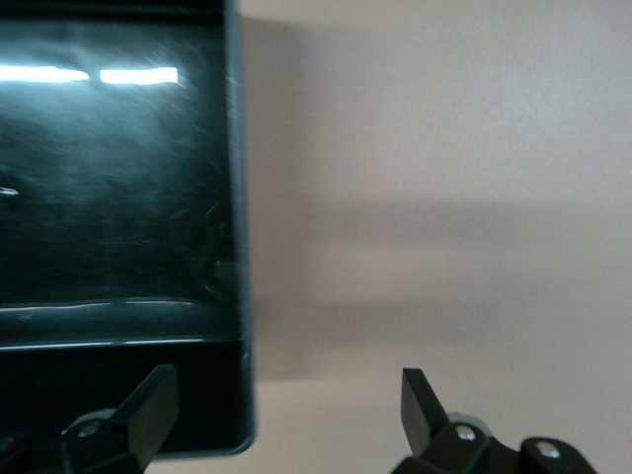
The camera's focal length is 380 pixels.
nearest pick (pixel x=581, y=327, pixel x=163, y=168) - pixel x=163, y=168
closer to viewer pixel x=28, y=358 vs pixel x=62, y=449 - pixel x=62, y=449
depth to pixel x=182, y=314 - 0.265m
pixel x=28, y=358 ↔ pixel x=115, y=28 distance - 0.219m
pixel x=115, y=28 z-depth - 0.224m
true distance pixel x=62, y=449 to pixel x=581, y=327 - 0.341m
